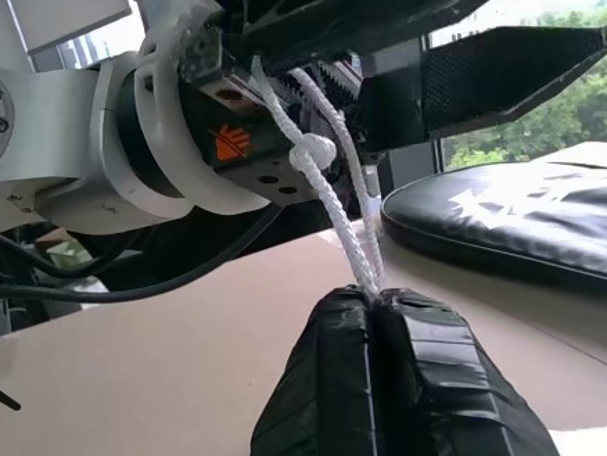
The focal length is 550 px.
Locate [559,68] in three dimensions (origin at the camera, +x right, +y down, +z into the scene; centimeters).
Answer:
(6.1, -3.8, 13.0)

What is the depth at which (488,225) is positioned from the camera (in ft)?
1.44

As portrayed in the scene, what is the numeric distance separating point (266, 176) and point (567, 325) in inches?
9.90

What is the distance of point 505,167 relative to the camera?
1.950ft

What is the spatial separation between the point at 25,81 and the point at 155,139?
7.0 cm

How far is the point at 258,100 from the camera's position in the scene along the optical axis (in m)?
0.12

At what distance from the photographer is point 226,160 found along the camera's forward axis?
0.483ft

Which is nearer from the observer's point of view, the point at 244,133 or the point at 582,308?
the point at 244,133

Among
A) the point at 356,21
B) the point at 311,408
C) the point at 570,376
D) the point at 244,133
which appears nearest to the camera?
the point at 311,408

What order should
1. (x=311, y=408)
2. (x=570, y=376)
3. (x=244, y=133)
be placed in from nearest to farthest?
(x=311, y=408) < (x=244, y=133) < (x=570, y=376)

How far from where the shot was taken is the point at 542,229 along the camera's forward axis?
1.346ft

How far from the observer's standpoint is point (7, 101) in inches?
7.15

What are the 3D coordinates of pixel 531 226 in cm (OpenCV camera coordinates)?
(17.6, -0.1, 41.7)

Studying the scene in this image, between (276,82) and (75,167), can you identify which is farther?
(75,167)

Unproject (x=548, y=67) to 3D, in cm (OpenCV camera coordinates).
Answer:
(5.9, -3.9, 13.2)

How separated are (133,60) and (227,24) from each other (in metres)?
0.07

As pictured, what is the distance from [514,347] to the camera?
1.034 ft

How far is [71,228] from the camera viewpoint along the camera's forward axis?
0.639 feet

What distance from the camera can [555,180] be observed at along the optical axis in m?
0.51

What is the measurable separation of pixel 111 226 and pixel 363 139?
0.09m

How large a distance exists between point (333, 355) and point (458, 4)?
5.9cm

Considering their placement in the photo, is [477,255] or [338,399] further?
[477,255]

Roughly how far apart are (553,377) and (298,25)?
0.25 meters
